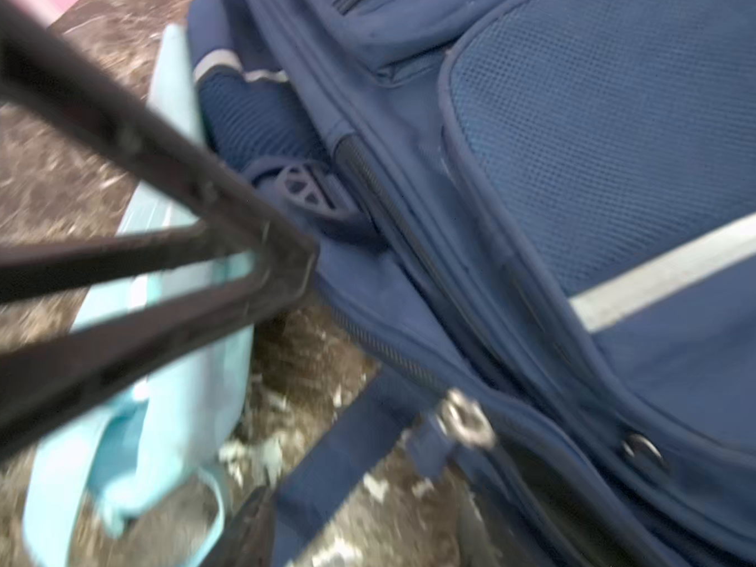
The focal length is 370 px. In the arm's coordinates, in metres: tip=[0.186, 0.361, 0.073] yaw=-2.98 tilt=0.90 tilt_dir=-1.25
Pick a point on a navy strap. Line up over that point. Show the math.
Navy strap: at (361, 438)
Going straight down, the gripper lands at: (396, 467)
Error right in the image: about -0.015 m
Error up in the image: about 0.010 m
Image right, in the arm's axes = (cos(yaw), sin(yaw)) = (cos(-2.98), sin(-2.98)) = (-0.987, -0.161)
Image up, in the arm's axes = (-sin(yaw), cos(yaw)) = (0.161, -0.987)
Move = error right * image right + error up * image up = -0.015 * (-0.987, -0.161) + 0.010 * (0.161, -0.987) = (0.016, -0.007) m
Target = tip + move = (0.186, 0.361) + (0.016, -0.007) = (0.202, 0.354) m
Distance to move = sqrt(0.016^2 + (-0.007)^2) = 0.017 m
Already lined up (within 0.02 m)? 0.017 < 0.02, so yes
